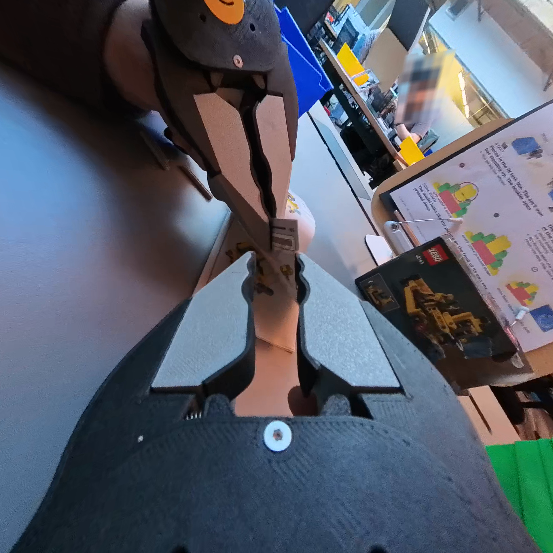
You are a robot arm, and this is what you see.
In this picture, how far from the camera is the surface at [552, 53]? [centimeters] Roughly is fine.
460 cm or so.

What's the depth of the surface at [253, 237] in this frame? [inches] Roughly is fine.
I'd estimate 7 in.

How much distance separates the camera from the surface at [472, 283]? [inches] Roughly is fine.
The camera is 10 in from the surface at [472, 283].

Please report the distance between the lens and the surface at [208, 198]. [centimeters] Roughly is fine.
Roughly 23 cm from the viewpoint.

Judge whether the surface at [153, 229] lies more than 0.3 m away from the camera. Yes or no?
no

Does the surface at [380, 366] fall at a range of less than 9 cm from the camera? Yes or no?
yes

